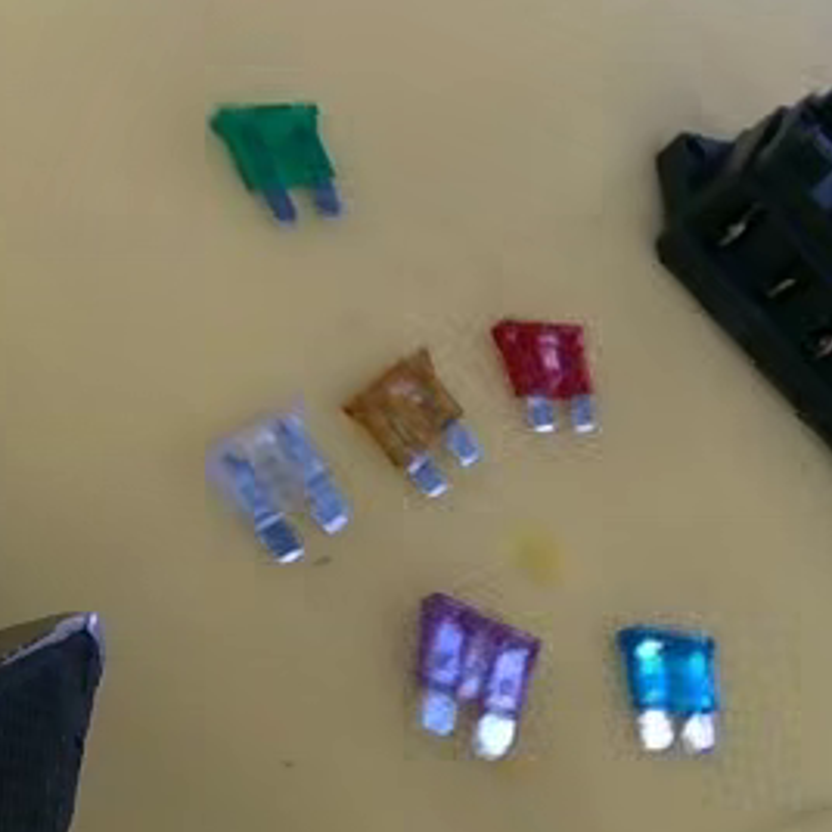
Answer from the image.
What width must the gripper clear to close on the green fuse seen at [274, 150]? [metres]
0.015 metres

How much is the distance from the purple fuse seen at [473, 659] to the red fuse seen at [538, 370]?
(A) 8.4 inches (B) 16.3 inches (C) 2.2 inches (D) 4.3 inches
C

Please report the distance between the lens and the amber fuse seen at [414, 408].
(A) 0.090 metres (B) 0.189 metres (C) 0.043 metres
B

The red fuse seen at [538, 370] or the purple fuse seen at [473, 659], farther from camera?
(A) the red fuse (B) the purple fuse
A

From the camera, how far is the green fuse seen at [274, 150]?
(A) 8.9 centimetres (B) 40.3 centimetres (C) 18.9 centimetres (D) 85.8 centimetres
C

